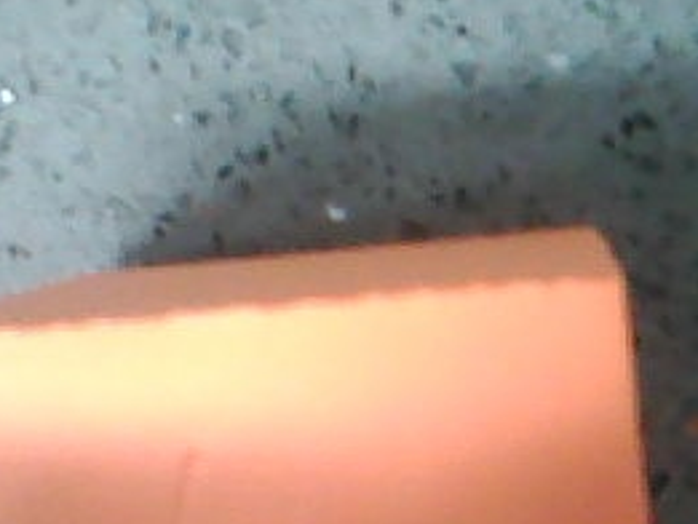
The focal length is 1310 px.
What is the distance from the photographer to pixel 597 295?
87 mm

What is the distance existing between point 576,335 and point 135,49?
8.7 cm

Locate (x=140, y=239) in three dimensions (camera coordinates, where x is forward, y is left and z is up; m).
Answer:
(0.161, 0.025, 0.003)

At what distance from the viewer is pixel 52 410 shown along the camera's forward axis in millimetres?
92

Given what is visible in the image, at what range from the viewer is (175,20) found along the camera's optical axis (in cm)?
15.7

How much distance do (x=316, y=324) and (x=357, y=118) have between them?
0.221 feet

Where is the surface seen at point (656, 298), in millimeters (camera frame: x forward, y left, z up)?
(149, -35, -4)

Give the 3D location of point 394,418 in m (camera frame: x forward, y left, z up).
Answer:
(0.090, -0.003, -0.011)

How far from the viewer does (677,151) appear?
14.7cm

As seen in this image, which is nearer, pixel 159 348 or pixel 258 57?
pixel 159 348

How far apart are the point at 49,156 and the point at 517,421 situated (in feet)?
0.30

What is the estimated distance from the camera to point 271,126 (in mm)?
156

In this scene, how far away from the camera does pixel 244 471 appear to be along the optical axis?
0.09 m

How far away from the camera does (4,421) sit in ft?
0.30

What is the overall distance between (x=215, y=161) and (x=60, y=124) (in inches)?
0.79

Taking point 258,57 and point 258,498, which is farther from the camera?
point 258,57

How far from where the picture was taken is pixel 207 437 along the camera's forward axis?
9.1 centimetres

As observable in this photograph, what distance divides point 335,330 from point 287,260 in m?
0.05

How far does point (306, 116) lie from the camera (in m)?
0.15

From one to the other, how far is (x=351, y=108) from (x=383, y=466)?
0.233 ft
